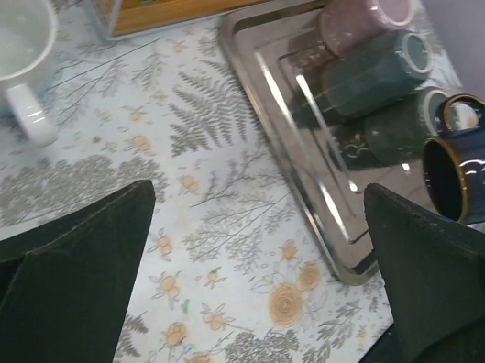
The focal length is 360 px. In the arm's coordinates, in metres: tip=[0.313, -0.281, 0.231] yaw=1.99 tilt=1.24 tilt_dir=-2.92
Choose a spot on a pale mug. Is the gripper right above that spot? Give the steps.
Pale mug: pixel (15, 14)
Spot straight below the gripper: (142, 226)
Offset right in the picture ≈ -0.122 m
Offset up in the picture ≈ 0.147 m
Picture right, in the arm's axes = (cos(yaw), sin(yaw)) = (cos(1.99), sin(1.99)) = (-0.407, 0.913)
Picture up, in the arm's axes = (-sin(yaw), cos(yaw)) = (-0.913, -0.407)
Move = offset right * picture right + offset up * picture up = -0.122 * (-0.407, 0.913) + 0.147 * (-0.913, -0.407) = (-0.085, -0.171) m
Target = tip + move = (0.313, -0.281) + (-0.085, -0.171) = (0.228, -0.452) m
Length of the move = sqrt((-0.085)^2 + (-0.171)^2) = 0.191 m
Lined up (within 0.02 m)? 0.191 >= 0.02, so no
